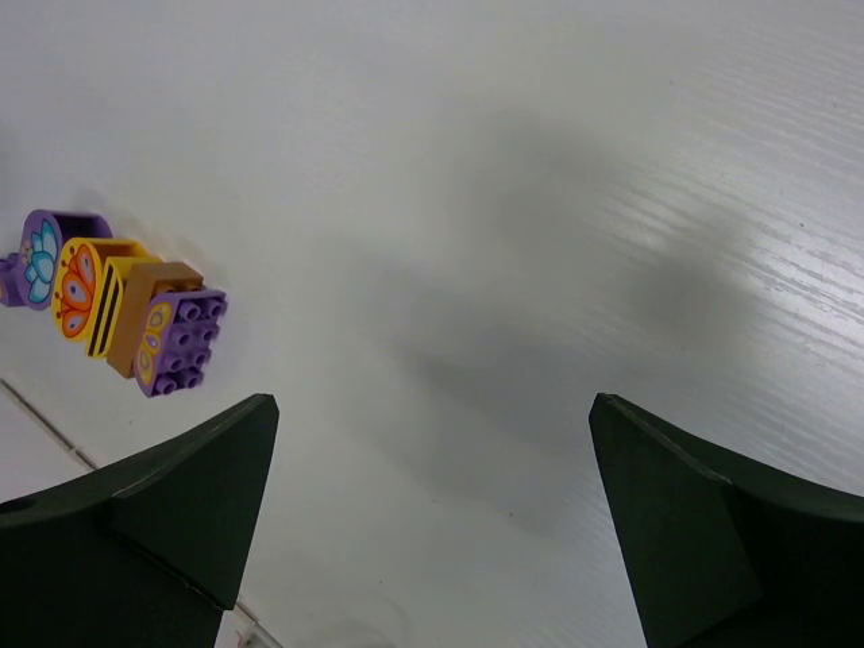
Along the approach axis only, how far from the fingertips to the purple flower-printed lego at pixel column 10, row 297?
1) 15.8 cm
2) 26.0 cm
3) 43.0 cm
1) 15.8 cm
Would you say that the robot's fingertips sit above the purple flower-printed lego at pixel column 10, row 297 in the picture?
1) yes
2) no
2) no
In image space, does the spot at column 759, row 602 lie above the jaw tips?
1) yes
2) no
2) no
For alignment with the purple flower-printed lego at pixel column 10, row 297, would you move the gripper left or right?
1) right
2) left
2) left
